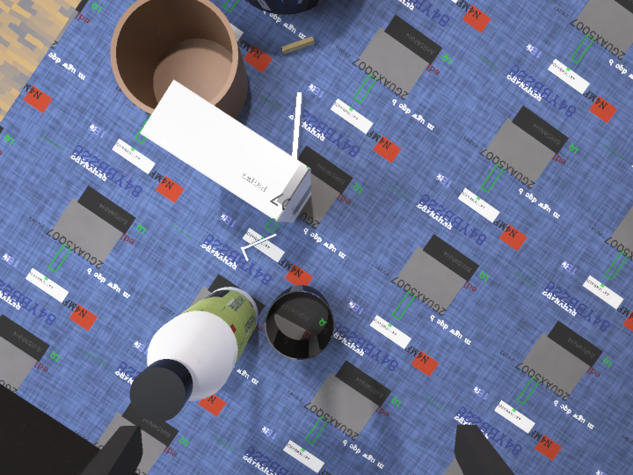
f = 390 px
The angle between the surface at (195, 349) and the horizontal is 66 degrees.
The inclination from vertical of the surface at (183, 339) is 24 degrees.
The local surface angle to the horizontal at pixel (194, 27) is 86 degrees.
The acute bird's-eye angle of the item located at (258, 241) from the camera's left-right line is 23 degrees.
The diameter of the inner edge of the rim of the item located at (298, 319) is 2.3 inches.
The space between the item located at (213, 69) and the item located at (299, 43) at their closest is 1.6 inches.
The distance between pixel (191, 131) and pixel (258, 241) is 7.5 inches.
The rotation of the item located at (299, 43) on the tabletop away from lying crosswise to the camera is 19 degrees.
